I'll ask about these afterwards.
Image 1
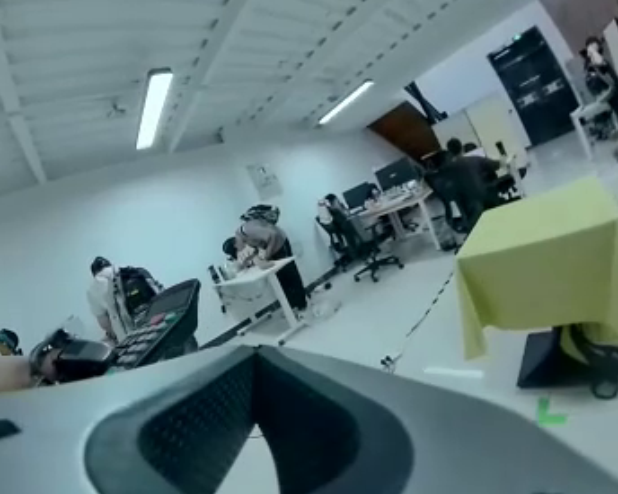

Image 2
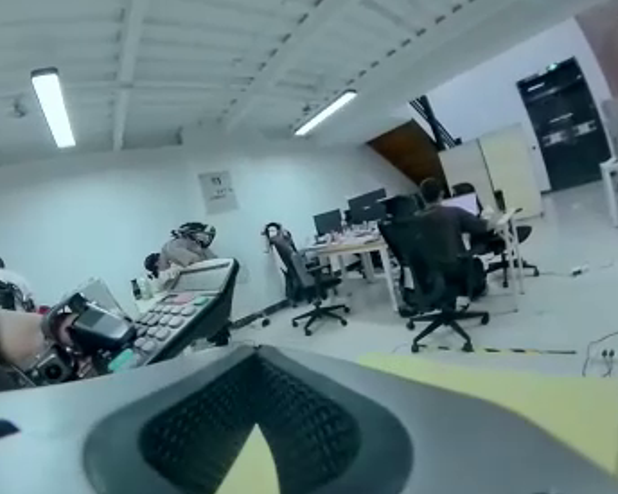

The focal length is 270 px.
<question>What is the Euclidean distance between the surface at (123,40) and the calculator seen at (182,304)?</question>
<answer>Approximately 2.19 m</answer>
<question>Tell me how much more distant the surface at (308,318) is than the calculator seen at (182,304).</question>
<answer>Approximately 2.93 m</answer>
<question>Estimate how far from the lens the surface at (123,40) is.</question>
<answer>Approximately 1.30 m</answer>
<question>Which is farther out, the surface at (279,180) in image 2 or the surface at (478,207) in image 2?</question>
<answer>The surface at (279,180) in image 2</answer>
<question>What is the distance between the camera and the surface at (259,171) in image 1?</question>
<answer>Approximately 3.93 m</answer>
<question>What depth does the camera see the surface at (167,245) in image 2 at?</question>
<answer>Approximately 2.59 m</answer>
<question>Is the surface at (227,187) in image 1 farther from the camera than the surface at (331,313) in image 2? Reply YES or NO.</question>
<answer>YES</answer>
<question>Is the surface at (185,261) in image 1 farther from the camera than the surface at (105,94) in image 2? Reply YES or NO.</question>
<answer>YES</answer>
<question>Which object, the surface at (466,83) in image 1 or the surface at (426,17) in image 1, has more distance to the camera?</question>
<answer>The surface at (466,83) in image 1</answer>
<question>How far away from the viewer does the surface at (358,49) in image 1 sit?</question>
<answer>Approximately 3.18 m</answer>
